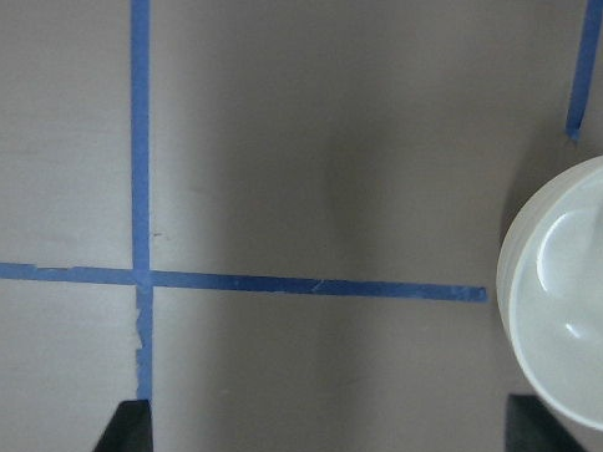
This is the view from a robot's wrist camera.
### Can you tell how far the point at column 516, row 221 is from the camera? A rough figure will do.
309 mm.

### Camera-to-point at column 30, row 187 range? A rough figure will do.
323 mm.

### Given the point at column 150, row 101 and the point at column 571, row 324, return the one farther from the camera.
The point at column 571, row 324.

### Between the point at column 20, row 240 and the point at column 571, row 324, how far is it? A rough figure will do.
336 mm.

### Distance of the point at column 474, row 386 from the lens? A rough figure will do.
374 mm.

